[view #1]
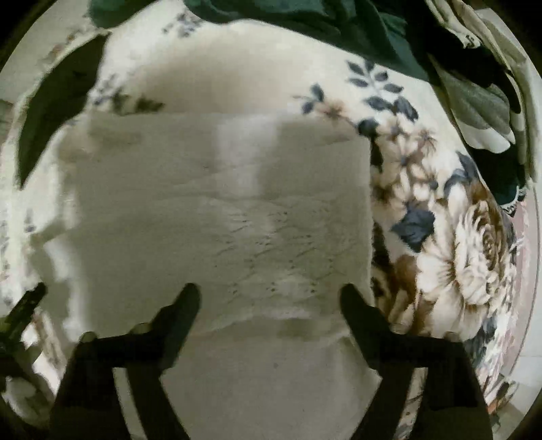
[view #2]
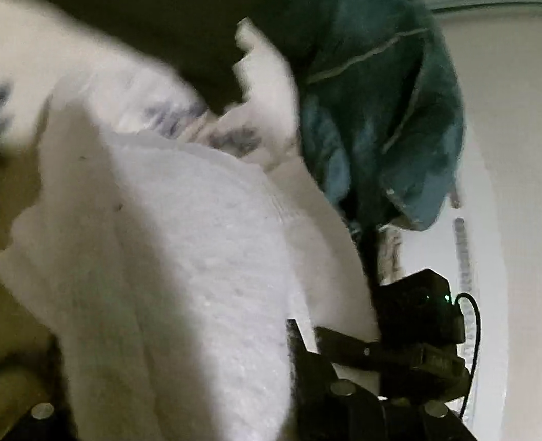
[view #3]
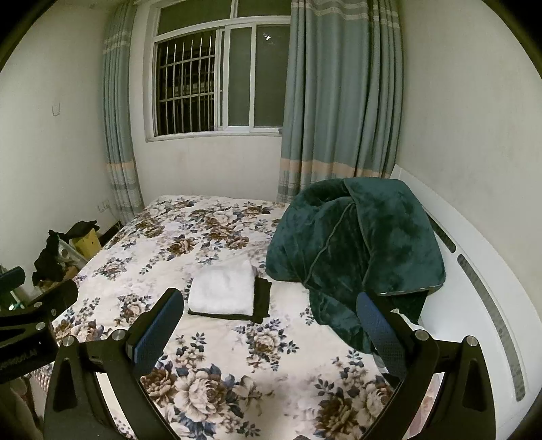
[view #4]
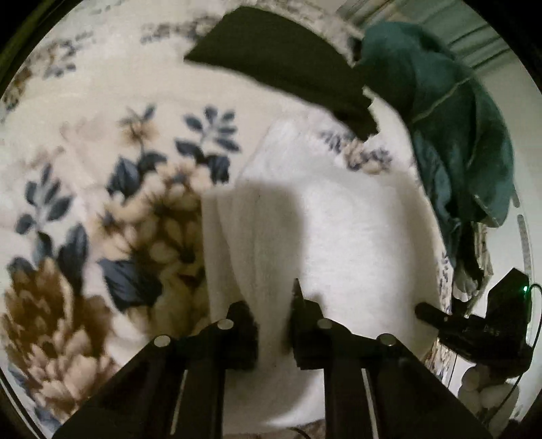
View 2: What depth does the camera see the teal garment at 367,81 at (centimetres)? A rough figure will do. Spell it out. Fifty-two centimetres.
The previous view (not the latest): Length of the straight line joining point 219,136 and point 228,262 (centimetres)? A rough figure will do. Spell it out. One hundred seven centimetres.
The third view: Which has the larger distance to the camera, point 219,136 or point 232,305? Point 219,136.
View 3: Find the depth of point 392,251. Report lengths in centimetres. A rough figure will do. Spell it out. Sixty-nine centimetres.
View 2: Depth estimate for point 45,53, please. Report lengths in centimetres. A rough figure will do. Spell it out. Fourteen centimetres.
